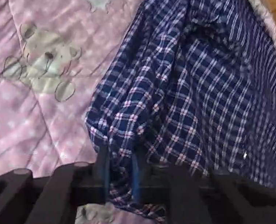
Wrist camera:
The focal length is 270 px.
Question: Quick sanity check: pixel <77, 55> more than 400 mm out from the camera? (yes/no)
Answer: no

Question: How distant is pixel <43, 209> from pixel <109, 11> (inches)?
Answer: about 8.2 in

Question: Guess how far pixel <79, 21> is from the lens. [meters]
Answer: about 0.214 m

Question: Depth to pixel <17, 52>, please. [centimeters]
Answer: about 17.2 cm

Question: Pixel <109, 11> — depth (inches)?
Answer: about 9.4 in

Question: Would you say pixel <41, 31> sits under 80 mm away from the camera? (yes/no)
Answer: no

